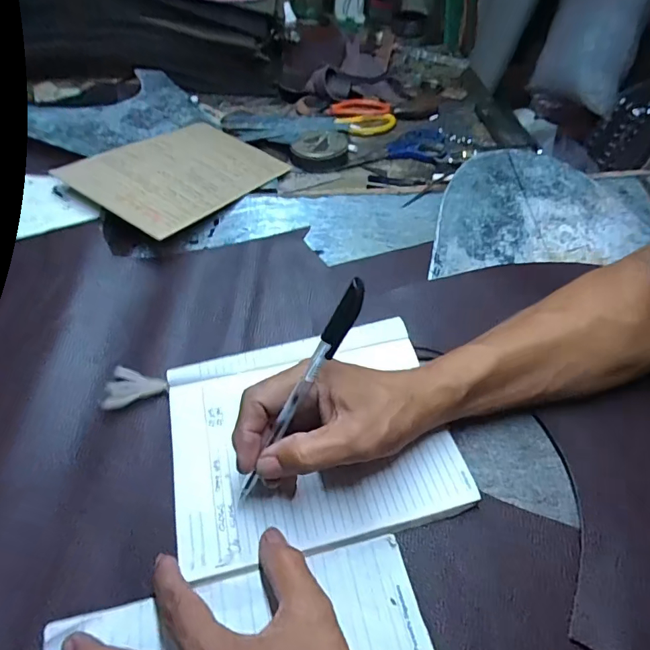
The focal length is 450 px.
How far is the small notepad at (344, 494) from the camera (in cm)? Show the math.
Opposite edges: (176, 538), (466, 463)
Real size parallel to the image plane ≈ 22.1 cm
Size in pixels = sqrt((466 - 176)^2 + (538 - 463)^2) = 300 px
Distance = focal length * real size / size in pixels = 450 * 22.1 / 300 = 33.1 cm
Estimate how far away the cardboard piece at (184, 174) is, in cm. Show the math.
Opposite edges: (51, 173), (290, 167)
Real size parallel to the image plane ≈ 27.9 cm
Size in pixels = sqrt((290 - 51)^2 + (173 - 167)^2) = 239 px
Distance = focal length * real size / size in pixels = 450 * 27.9 / 239 = 52.5 cm
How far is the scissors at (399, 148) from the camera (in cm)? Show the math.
Opposite edges: (346, 165), (446, 161)
Real size parallel to the image plane ≈ 14.2 cm
Size in pixels = sqrt((446 - 346)^2 + (165 - 161)^2) = 100 px
Distance = focal length * real size / size in pixels = 450 * 14.2 / 100 = 63.9 cm
